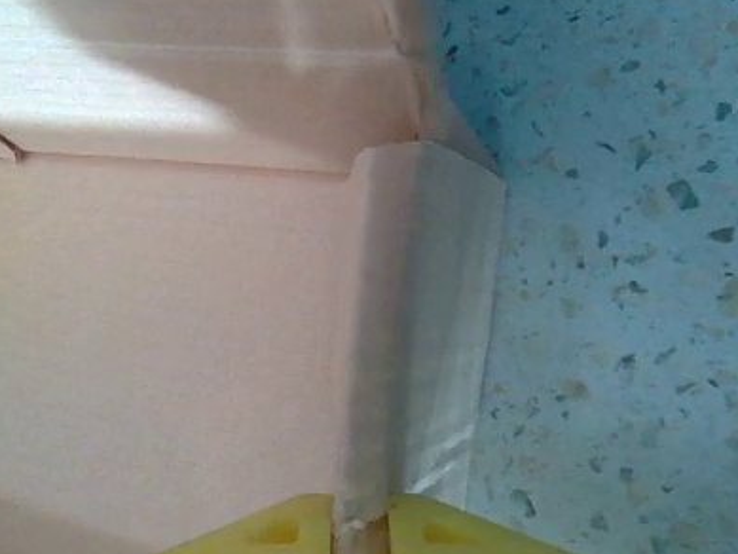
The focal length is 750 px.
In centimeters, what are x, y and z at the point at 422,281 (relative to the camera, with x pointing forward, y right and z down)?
(8.8, 0.6, 0.1)

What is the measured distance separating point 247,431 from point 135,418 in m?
0.025

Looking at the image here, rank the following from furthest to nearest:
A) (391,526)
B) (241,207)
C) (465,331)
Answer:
(241,207) → (465,331) → (391,526)

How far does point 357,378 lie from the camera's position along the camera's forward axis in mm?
84

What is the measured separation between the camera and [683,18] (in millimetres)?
107

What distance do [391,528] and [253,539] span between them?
1.5cm

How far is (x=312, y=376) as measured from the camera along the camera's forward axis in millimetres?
122

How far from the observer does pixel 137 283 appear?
0.453 ft

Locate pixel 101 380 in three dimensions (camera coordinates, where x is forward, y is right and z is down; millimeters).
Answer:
(141, -51, 20)

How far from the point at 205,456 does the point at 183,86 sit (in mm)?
64

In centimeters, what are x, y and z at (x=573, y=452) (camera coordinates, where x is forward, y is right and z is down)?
(11.3, 3.1, 2.6)

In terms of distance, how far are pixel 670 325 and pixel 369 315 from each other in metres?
0.049

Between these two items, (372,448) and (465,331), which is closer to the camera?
(372,448)

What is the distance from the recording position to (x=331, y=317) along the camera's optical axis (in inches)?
4.79

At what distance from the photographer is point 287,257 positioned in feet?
0.411

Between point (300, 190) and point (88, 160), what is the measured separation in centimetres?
4.8

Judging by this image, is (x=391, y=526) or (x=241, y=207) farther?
(x=241, y=207)

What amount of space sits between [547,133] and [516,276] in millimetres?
23

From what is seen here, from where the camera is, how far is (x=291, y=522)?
8.2cm

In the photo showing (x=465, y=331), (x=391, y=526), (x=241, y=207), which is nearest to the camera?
(x=391, y=526)

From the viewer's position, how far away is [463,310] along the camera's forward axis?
106 millimetres

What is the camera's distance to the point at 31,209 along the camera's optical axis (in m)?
0.151

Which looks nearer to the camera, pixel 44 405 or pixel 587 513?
pixel 587 513
